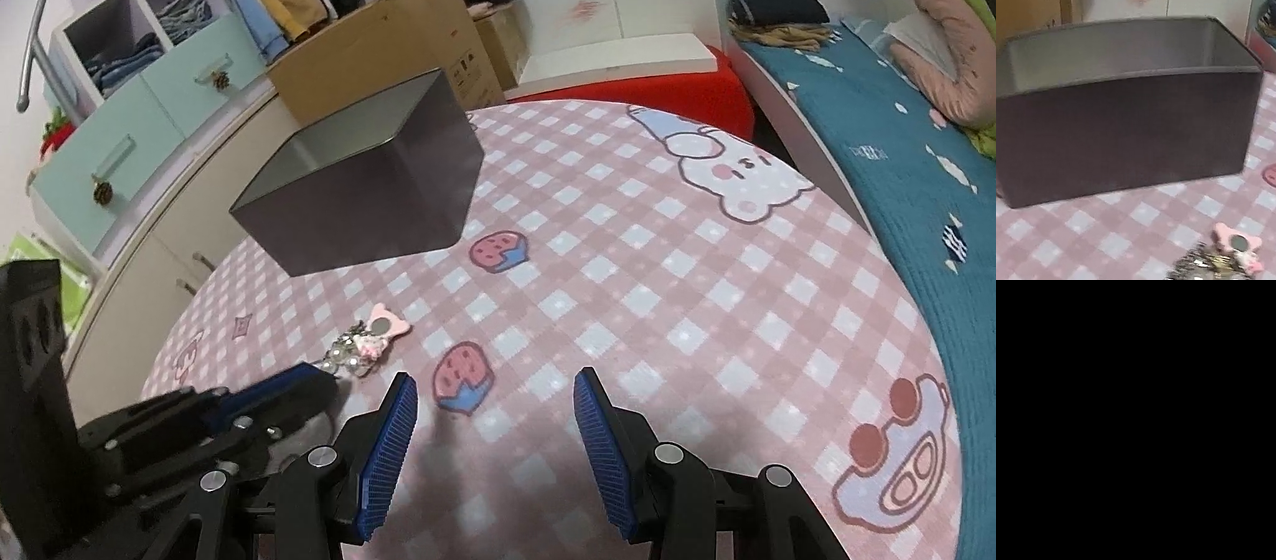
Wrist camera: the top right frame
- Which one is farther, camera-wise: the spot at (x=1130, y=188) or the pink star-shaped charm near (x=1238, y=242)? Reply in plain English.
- Looks like the spot at (x=1130, y=188).
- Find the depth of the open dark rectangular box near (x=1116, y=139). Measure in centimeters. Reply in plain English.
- Looks like 16.3 cm.
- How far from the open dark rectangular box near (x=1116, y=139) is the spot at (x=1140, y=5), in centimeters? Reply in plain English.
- Around 139.8 cm.
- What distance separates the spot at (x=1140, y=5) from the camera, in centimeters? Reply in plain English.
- Approximately 142.2 cm.
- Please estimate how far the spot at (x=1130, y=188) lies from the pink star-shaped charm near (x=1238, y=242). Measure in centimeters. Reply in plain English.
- Around 6.8 cm.
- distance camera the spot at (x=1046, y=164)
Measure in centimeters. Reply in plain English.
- It's roughly 16.6 cm from the lens.
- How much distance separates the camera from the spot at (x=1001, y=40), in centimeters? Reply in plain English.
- Estimated at 73.2 cm.
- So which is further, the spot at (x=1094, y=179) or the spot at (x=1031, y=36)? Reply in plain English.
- The spot at (x=1031, y=36) sits farther back.
